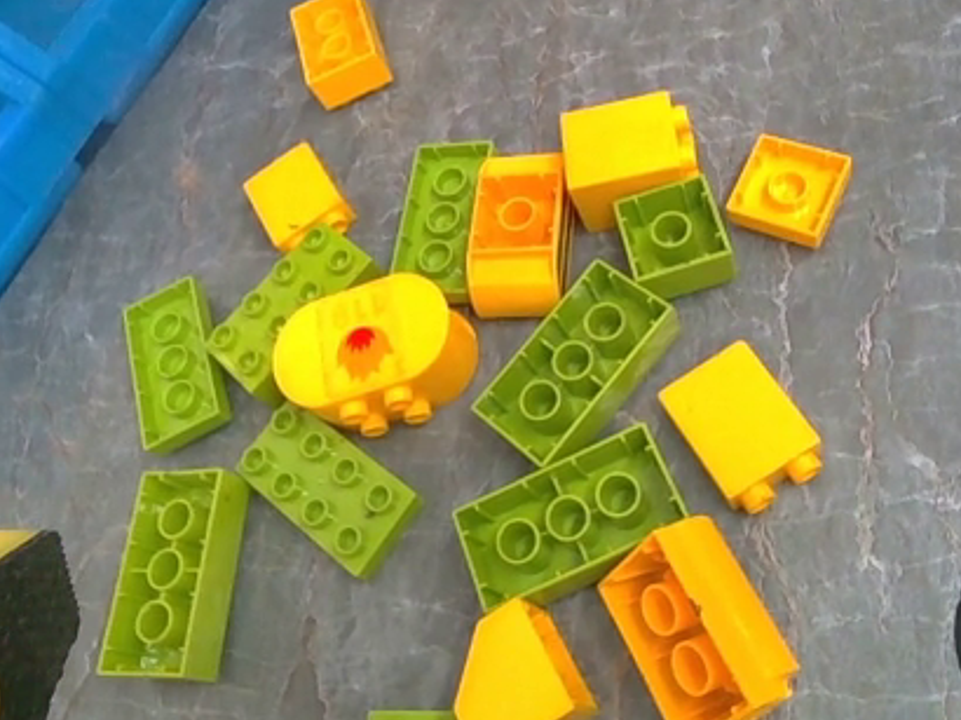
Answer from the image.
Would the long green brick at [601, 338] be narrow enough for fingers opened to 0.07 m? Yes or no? yes
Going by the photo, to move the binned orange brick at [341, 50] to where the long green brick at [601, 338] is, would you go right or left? right
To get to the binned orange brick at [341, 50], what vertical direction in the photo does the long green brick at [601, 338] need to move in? up
